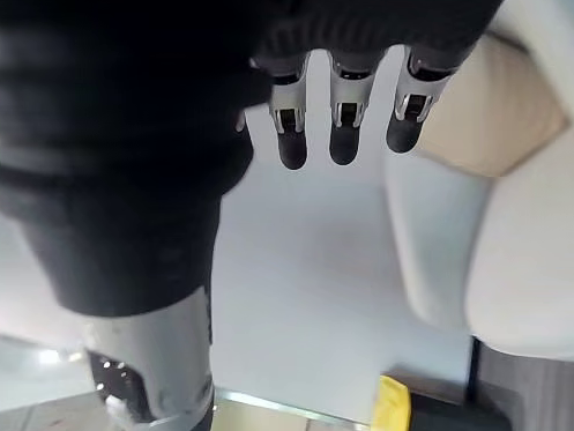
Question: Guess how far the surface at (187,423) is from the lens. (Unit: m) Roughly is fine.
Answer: ~0.07 m

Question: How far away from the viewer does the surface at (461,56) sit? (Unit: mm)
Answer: ~103 mm

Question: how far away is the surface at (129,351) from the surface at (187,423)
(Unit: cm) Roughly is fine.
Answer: ~2 cm

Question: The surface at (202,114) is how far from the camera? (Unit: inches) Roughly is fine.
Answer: ~2 in

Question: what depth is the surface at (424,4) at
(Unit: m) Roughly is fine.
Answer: ~0.06 m

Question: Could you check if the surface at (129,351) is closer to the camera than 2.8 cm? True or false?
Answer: False

